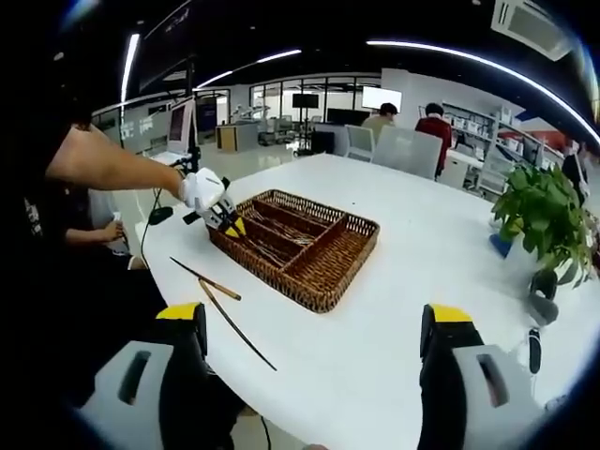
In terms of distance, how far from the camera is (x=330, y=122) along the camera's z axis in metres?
4.314

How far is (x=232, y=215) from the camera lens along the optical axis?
43.0 centimetres

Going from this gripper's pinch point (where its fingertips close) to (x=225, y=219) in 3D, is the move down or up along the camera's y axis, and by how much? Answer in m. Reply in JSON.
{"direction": "up", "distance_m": 0.054}

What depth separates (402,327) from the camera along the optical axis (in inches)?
10.83

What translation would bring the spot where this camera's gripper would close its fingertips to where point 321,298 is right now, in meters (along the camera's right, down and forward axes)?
(0.005, 0.065, 0.156)

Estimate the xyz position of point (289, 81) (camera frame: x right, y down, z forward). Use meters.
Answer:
(-0.633, -4.118, 4.839)

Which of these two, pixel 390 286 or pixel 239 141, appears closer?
pixel 390 286

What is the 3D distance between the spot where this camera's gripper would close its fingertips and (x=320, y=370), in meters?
0.173

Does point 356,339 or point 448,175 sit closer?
point 356,339

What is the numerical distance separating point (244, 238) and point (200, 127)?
239.40 inches

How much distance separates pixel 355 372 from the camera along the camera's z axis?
20.8cm

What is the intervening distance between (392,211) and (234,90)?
6.480 metres

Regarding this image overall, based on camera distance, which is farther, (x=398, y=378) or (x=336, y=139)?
(x=336, y=139)

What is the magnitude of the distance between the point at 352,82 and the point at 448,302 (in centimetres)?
577.9

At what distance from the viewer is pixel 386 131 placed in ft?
3.865

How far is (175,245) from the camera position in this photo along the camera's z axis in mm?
424

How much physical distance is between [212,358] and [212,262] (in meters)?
0.226

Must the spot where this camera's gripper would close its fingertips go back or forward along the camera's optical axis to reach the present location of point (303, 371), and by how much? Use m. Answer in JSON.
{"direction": "forward", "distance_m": 0.081}

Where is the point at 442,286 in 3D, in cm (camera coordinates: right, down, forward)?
(30.2, 15.3, 35.9)

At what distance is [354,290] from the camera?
354 mm

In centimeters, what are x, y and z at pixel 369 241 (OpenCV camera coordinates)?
(12.2, 4.6, 39.3)

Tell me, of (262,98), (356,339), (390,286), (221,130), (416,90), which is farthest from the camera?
(262,98)

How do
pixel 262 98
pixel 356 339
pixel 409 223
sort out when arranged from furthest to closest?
pixel 262 98
pixel 409 223
pixel 356 339

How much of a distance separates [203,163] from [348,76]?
14.435ft

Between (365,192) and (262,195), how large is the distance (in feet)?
1.293

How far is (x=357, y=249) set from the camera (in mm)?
441

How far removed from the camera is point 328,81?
4625 mm
